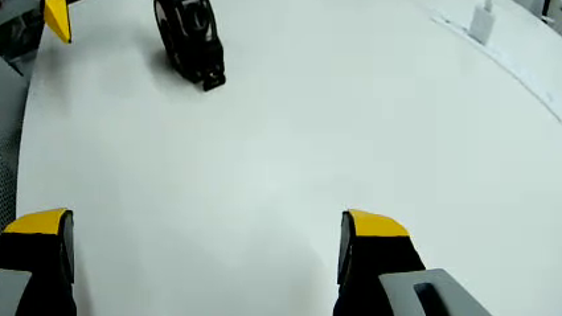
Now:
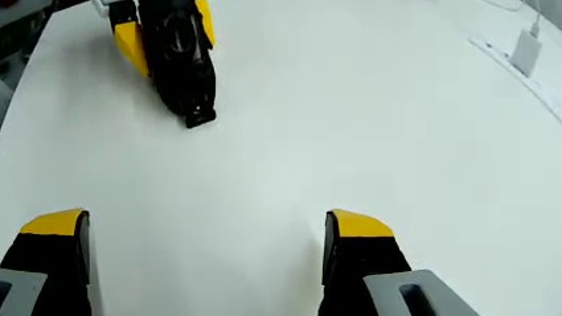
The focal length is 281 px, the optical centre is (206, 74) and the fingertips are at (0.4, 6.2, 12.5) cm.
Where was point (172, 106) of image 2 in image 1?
[188, 77]
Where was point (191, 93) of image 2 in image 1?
[205, 63]
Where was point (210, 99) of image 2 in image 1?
[220, 67]
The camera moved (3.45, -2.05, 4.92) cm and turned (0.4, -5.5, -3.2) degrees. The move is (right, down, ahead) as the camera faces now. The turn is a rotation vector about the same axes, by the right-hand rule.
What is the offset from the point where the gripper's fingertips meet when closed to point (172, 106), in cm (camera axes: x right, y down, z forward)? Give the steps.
In image 1: (188, 77)
Lens distortion: small
Without the rotation = (188, 77) rotated by (-0.4, 5.5, 3.2) degrees = (215, 79)
Shift in x = 215 − 172 = 43 px
Pixels from centre = 215 − 206 = 9 px
Depth = (focal length × move right − pixels from centre × move ahead) / shift = (281 × 3.45 − 9 × 4.92) / 43 = (969.45 − 44.28) / 43 = 925.17 / 43 = 21.5 cm
Right of the camera = (x − centre x) × depth / focal length = (172 − 206) × 21.5 / 281 = -2.6 cm
Down from the camera = (y − centre y) × depth / focal length = (106 − 74) × 21.5 / 281 = 2.4 cm
From the fingertips = (right, down, depth) − fingertips = (-2.6, 2.4, 21.5) − (0.4, 6.2, 12.5) = (-3.0, -3.8, 9.0) cm
Between the fingers? no
